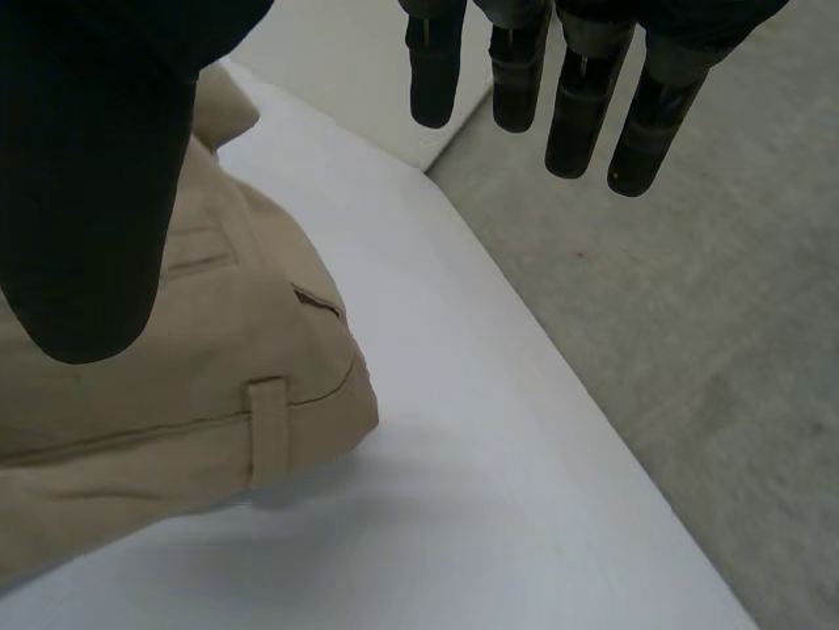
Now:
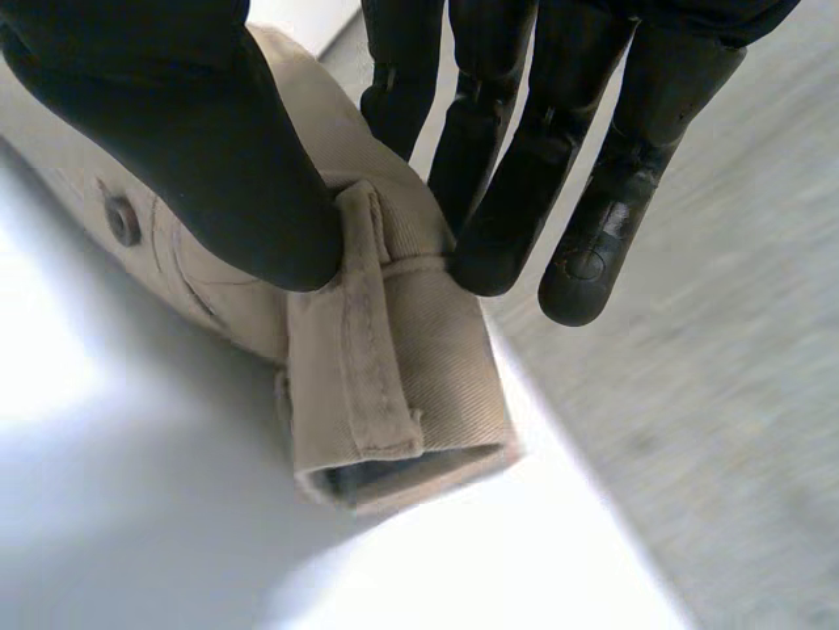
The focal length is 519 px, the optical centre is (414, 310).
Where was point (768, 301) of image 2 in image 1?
out of view
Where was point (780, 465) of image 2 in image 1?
out of view
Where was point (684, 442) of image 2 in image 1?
out of view
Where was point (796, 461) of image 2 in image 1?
out of view
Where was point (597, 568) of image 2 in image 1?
out of view
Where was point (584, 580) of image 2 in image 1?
out of view
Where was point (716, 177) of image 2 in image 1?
out of view
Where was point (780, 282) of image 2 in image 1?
out of view
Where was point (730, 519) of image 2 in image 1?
out of view
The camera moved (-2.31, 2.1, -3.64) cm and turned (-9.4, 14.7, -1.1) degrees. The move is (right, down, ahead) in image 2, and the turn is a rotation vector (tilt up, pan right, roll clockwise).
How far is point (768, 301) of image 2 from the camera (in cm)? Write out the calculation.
In image 1: out of view, so can't triangulate
Depth by eye: about 51.8 cm
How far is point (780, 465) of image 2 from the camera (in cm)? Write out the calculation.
In image 1: out of view, so can't triangulate
Depth by eye: about 49.6 cm
